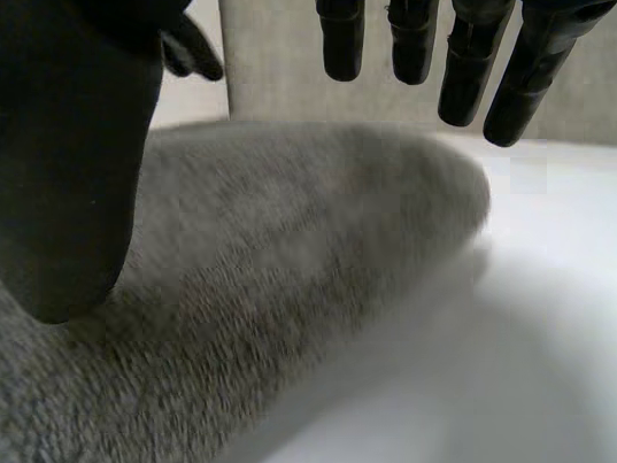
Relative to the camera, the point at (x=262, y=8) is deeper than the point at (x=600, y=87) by 11.2 in.
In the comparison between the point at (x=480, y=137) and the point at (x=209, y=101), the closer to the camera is the point at (x=480, y=137).
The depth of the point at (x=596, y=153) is 20.9 in.
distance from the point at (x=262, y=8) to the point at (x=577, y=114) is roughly 22.0 in
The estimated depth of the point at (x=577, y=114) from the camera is 22.4 in.
